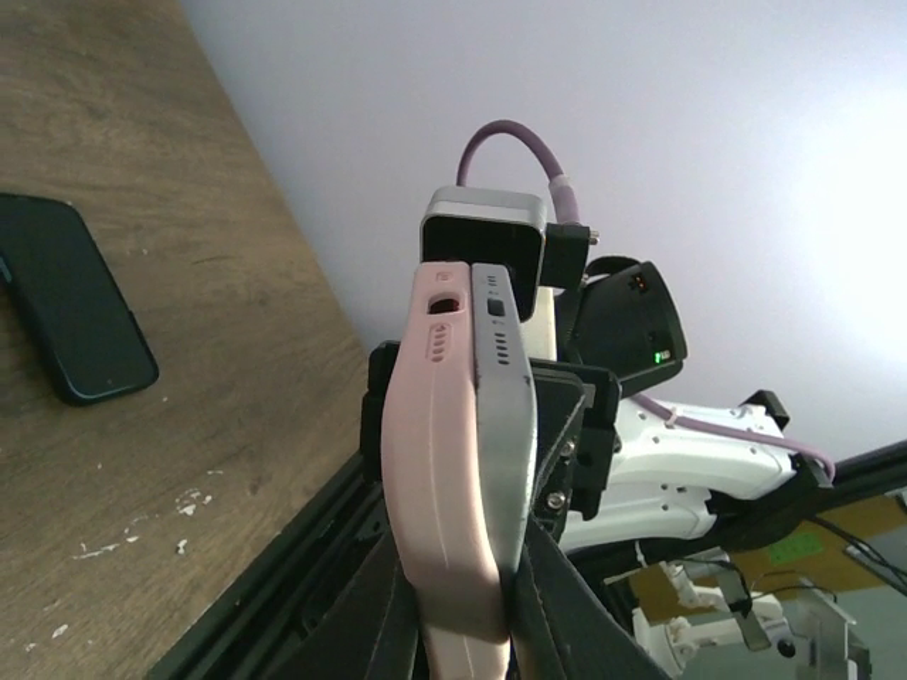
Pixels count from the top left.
Question: Which direction and how far sideways to align the fingertips with the pale pink soft phone case at x=442, y=482? Use millimeters.
Answer: 3 left

Question: Vertically, in the gripper's view, how far is the pale pink soft phone case at x=442, y=482 from the jaws' center line? Use millimeters.
Answer: 23 up

